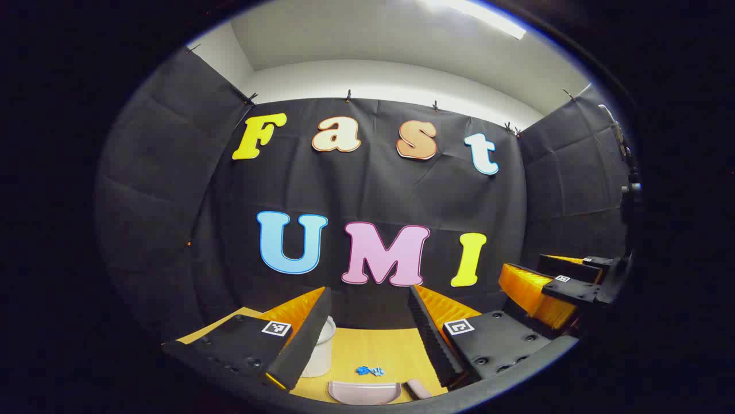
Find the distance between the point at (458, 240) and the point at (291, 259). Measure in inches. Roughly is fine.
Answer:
About 26 inches
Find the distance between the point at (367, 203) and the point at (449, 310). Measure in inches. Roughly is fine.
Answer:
About 22 inches
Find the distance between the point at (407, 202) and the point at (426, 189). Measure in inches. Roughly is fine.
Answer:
About 4 inches
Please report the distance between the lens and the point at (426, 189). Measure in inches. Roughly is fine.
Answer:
About 26 inches
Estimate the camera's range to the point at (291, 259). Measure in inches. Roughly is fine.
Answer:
About 25 inches
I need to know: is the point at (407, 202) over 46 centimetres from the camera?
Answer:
Yes
